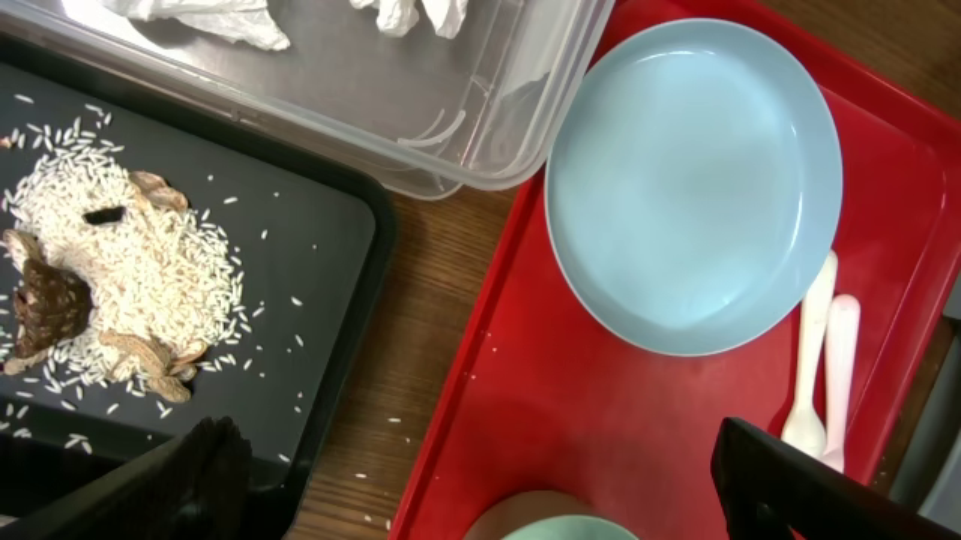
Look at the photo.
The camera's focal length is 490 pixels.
Operator: Do we move right or left to line up with the light blue plate seen at (695,159)? Reply in plain English.
Robot: The answer is right.
Operator: How big is the sideways gap from the hand to the black tray seen at (332,212), and which way? Answer in inches. Reply in plain English.
Robot: For the black tray seen at (332,212): 3.0 inches left.
Operator: How much further along its pointing direction must the tool tip go to reach the level of the light blue plate seen at (695,159)? Answer in inches. Reply in plain English.
Robot: That'd be 8.5 inches.
